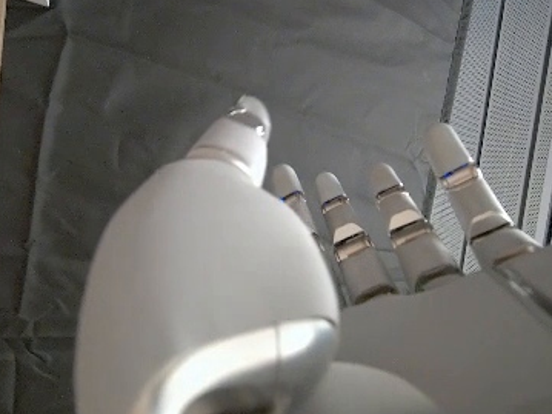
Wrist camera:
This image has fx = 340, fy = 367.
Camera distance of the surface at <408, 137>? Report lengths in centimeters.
69.8 cm
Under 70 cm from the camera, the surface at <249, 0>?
yep
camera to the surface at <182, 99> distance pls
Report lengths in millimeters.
548 mm
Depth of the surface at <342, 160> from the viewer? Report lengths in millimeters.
651 mm
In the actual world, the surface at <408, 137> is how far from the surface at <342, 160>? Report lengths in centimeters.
16.0 cm
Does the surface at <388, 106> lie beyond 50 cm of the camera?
yep
